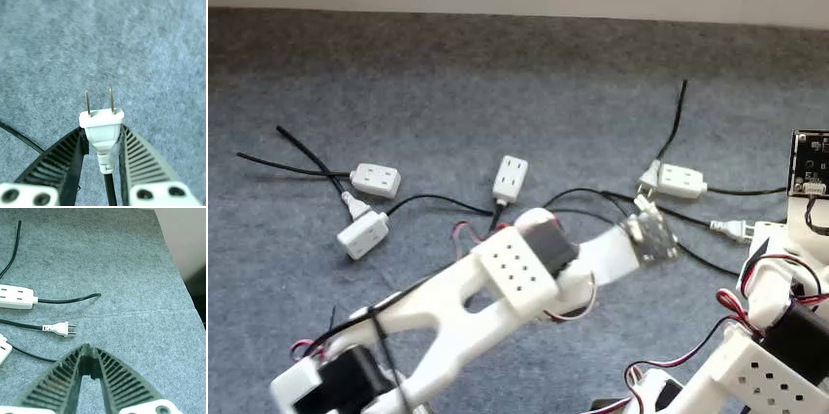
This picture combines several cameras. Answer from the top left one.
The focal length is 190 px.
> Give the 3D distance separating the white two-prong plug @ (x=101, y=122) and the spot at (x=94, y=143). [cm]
approx. 1.5 centimetres
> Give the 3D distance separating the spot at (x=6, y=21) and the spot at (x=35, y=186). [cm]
approx. 15.3 centimetres
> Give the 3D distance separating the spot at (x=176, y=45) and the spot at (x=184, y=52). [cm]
approx. 1.0 centimetres
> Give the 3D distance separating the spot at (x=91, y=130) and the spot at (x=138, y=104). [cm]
approx. 8.7 centimetres
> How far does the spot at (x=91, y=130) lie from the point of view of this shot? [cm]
approx. 11.2 centimetres
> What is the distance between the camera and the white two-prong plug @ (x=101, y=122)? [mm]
approx. 109 millimetres
